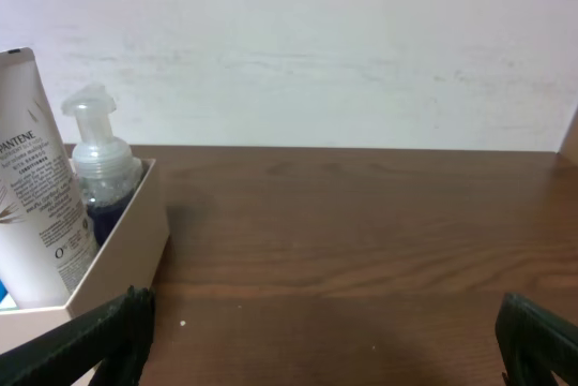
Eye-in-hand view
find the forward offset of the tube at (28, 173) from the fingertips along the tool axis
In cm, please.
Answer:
9.6 centimeters
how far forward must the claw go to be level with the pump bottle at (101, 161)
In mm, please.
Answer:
180 millimeters
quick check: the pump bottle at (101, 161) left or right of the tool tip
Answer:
left
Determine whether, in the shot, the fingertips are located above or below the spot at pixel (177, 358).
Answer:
above
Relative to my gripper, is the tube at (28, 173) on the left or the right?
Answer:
left
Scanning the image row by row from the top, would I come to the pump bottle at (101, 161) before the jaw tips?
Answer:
yes
